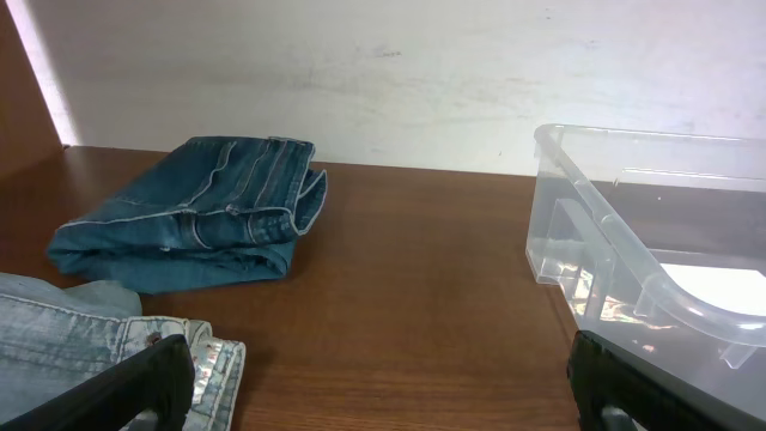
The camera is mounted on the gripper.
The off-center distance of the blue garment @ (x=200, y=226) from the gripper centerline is 16 centimetres left.
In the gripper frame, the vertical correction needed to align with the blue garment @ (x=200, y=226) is 9 centimetres down.
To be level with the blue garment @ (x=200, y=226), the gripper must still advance 24 centimetres.
